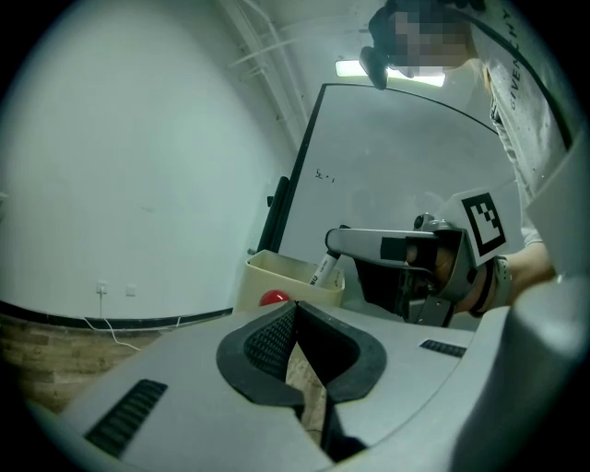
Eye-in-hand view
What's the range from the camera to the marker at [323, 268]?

0.154 metres

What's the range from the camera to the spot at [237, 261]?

1.716 metres

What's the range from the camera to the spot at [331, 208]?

0.265 metres

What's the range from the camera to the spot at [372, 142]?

0.287 metres

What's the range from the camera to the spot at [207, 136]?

1.081 metres

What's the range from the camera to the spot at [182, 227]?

1.068 metres

